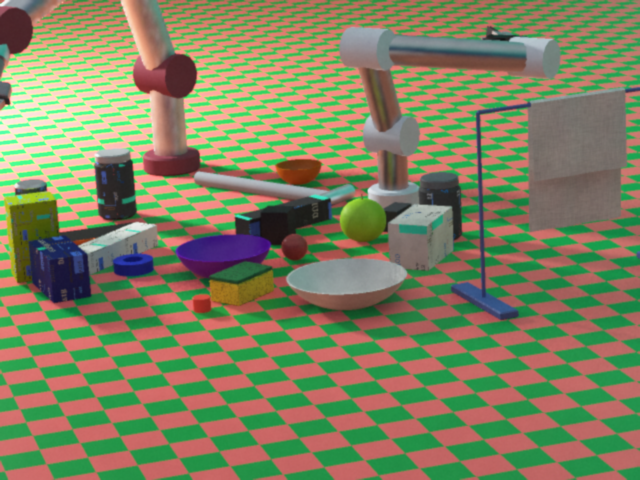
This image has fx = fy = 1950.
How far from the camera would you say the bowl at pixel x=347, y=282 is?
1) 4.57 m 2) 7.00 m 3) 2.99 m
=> 3
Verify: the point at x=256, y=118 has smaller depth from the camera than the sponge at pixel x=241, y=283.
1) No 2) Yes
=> 1
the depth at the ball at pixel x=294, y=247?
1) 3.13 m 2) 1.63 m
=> 1
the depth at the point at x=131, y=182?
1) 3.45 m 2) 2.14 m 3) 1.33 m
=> 1
